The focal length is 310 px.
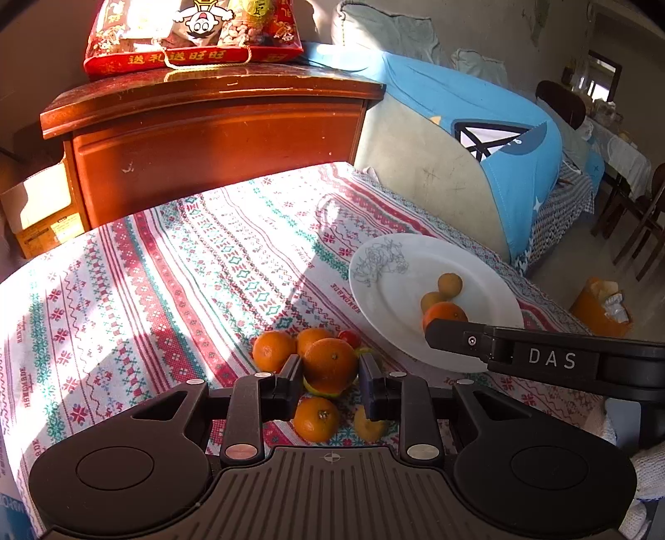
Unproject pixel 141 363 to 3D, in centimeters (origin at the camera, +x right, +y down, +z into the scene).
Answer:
(-14.7, 5.8, 19.9)

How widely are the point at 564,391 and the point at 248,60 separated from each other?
637 mm

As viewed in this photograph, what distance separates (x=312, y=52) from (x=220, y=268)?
1.721 ft

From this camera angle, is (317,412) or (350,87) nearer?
(317,412)

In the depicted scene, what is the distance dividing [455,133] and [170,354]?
16.95 inches

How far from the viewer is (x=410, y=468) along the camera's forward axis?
0.06 metres

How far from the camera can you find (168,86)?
0.778 ft

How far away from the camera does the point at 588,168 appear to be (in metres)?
1.19

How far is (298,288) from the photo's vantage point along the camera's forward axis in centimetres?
29.2

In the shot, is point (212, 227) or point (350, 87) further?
point (350, 87)

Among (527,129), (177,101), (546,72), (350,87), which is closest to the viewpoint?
(177,101)

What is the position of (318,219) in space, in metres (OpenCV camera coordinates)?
(-0.020, -0.085, 0.383)

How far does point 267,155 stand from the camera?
0.40 m

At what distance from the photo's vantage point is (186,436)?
0.211 ft

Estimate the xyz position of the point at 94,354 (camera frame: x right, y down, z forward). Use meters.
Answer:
(-0.195, 0.055, 0.194)

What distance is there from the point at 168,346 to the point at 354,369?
160 mm

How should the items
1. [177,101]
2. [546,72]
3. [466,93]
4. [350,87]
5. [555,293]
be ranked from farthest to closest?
1. [546,72]
2. [555,293]
3. [350,87]
4. [466,93]
5. [177,101]

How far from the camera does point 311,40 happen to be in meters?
0.64

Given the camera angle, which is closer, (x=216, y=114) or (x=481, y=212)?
(x=216, y=114)

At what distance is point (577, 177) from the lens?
1.07 meters

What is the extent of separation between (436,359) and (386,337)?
46 millimetres

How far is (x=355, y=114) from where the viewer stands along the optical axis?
45.4cm

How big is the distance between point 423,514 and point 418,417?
34 mm
